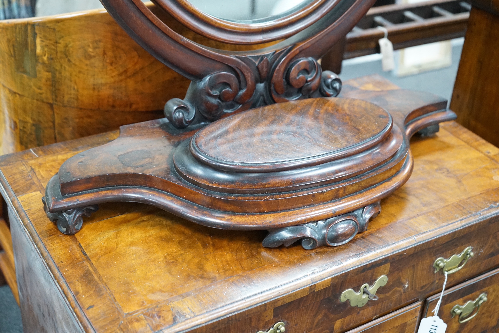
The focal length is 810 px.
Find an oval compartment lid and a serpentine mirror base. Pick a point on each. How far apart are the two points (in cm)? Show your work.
Oval compartment lid: at (292, 135), depth ≈ 123.6 cm
Serpentine mirror base: at (259, 166), depth ≈ 115.6 cm
Gap in the image plane ≈ 7.0 cm
Depth gap = 123.6 - 115.6 = 8.0 cm
Total distance = sqrt(gap in the image plane^2 + depth gap^2) = sqrt(7.0^2 + 8.0^2) = 10.6 cm
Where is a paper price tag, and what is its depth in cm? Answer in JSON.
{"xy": [387, 54], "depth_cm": 186.4}
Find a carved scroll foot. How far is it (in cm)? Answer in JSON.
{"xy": [325, 230], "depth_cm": 118.7}
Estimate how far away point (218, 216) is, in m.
1.170
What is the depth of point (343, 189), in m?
1.190
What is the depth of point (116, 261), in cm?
117.0
